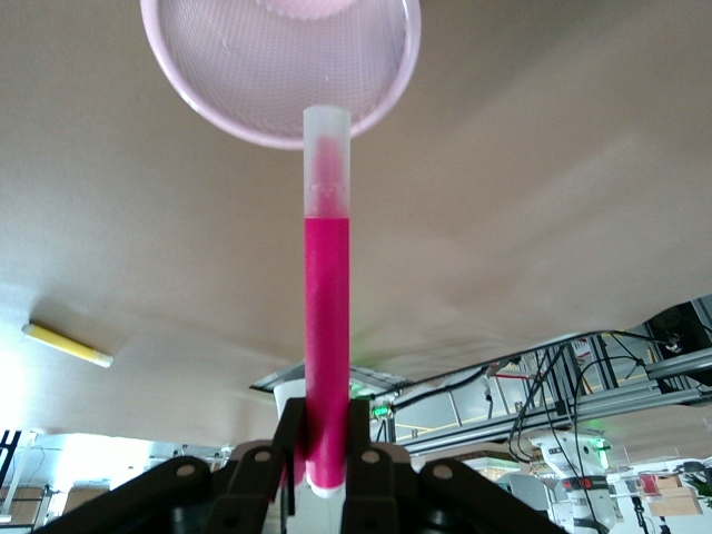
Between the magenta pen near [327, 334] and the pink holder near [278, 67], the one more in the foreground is the magenta pen.
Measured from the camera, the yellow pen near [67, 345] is 55.6 centimeters away.
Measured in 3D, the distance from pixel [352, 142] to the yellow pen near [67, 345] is 49.3 centimeters.
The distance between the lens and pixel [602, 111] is 28.0 centimeters.
